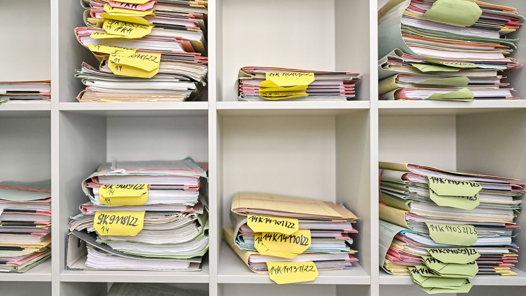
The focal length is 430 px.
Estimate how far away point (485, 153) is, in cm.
100.0
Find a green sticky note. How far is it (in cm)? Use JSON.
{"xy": [434, 280], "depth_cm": 85.4}
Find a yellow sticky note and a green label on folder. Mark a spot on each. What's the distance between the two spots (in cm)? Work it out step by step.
Yellow sticky note: pixel (283, 242), depth ≈ 87.8 cm
Green label on folder: pixel (452, 233), depth ≈ 85.6 cm
Offset across the image ≈ 33.9 cm
Depth offset = 87.8 - 85.6 = 2.2 cm
Distance = sqrt(offset across the image^2 + depth offset^2) = sqrt(33.9^2 + 2.2^2) = 34.0 cm
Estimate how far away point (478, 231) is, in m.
0.889
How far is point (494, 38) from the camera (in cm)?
91.7
